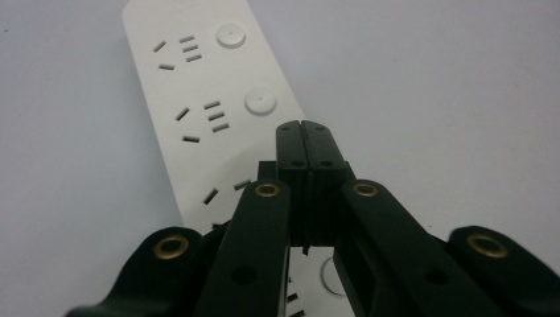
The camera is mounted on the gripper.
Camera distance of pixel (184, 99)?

139 mm.

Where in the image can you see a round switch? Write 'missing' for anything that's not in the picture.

(260, 102)

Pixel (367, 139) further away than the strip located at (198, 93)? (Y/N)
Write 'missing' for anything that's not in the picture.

Y.

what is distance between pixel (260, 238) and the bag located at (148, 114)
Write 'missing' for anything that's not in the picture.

missing

